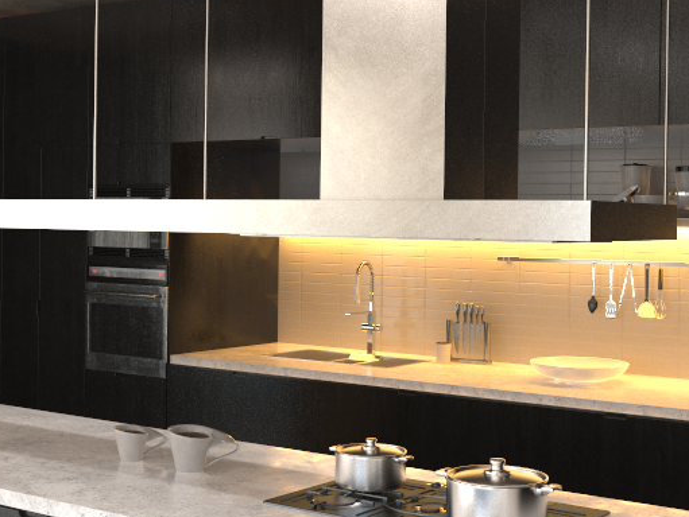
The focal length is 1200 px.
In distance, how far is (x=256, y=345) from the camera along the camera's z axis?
7507 millimetres

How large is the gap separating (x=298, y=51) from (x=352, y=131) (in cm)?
330

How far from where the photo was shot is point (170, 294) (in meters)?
6.89

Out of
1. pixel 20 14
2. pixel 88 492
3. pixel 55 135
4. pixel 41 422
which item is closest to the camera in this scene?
pixel 88 492

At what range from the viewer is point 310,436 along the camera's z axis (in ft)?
20.6

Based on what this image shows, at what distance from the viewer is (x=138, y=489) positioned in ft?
11.5

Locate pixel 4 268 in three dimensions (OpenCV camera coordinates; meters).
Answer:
(-2.18, 0.06, 7.70)

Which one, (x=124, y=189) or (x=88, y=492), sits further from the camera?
(x=124, y=189)

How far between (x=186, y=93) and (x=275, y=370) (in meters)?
1.66

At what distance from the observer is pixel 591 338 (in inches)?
254

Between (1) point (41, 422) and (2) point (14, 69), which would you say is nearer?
(1) point (41, 422)

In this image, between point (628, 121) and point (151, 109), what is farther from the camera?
point (151, 109)

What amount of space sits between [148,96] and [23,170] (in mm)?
1175

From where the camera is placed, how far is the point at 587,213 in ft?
8.64

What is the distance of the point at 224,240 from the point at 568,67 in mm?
2657

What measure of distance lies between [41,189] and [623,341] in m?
3.67

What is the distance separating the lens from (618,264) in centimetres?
630

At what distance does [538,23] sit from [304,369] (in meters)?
2.18

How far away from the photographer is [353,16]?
121 inches

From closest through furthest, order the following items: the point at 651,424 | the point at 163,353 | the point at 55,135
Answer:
the point at 651,424 → the point at 163,353 → the point at 55,135

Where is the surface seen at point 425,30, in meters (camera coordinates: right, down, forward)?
(0.20, -0.57, 2.95)

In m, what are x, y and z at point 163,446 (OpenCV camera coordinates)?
(-0.62, 0.65, 4.15)

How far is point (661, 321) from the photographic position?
6.21 meters
